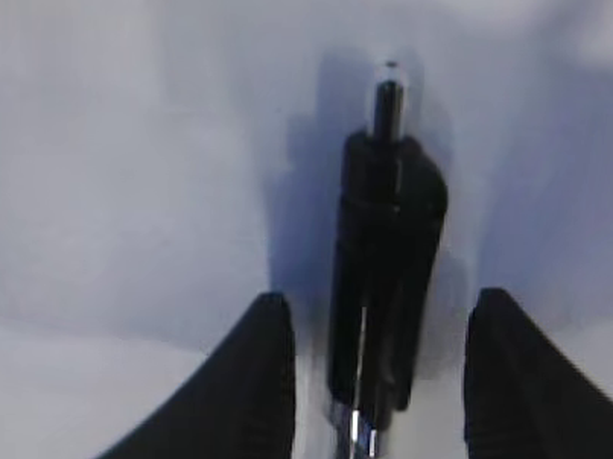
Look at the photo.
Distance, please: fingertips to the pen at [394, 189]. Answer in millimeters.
26 mm

